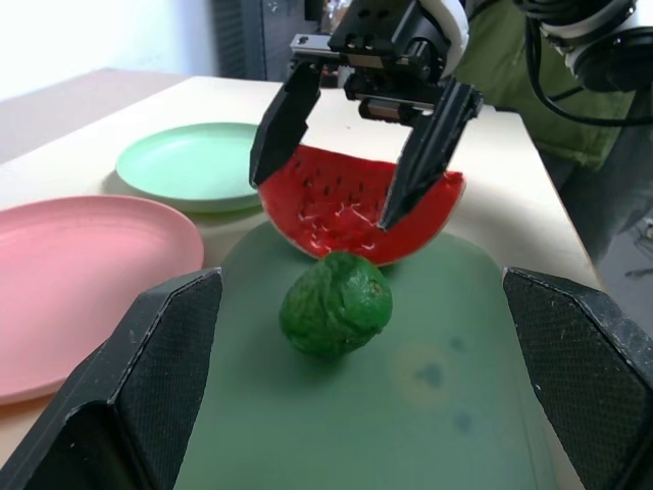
> The spot at pixel x=610, y=306 — depth? Measure in inches. Answer in JSON.
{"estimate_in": 2.8}
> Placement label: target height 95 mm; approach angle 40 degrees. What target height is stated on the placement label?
95 mm
> For this image, determine the depth of the spot at pixel x=286, y=322. Measure in inches. Answer in JSON.
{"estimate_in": 8.5}
> Give the depth of the spot at pixel x=187, y=340 relative to the camera. Measure in inches. Answer in JSON.
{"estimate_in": 3.1}
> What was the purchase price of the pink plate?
The purchase price of the pink plate cannot be determined from the photograph.
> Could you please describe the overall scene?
A robotic gripper with black fingers holds a red dish decorated like a watermelon over a pale table. A bumpy green object rests on a green surface in front of it, with a pink plate and a light green plate to the left. Dark gripper fingers frame the foreground, and part of a person in green clothing appears in the background.
> From the camera's point of view, how much farther is the lime at x=337, y=304 than the spot at pixel x=147, y=330? Measure in inches. Answer in JSON.
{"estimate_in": 5.1}
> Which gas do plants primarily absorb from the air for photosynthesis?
Plants primarily absorb carbon dioxide from the air for photosynthesis.
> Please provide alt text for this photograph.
A robotic gripper holds a red, watermelon-patterned dish above a table with plates and a green, rounded object.
